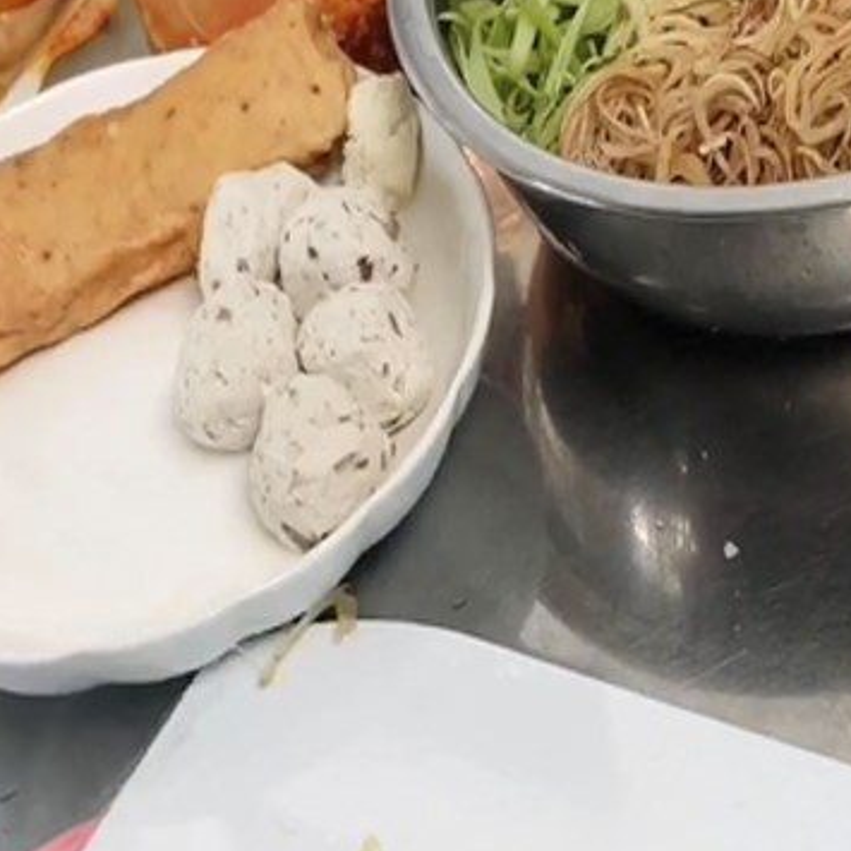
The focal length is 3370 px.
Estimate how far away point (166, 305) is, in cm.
100.2
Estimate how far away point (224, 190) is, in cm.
96.8
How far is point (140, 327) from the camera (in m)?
0.999
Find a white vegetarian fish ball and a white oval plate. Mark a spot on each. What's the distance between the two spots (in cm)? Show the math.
White vegetarian fish ball: pixel (315, 459), depth ≈ 90.4 cm
White oval plate: pixel (63, 454), depth ≈ 97.5 cm
Offset across the image ≈ 7.5 cm
Depth offset = 97.5 − 90.4 = 7.1 cm
Distance = √(offset across the image² + depth offset²) = √(7.5² + 7.1²) = 10.3 cm
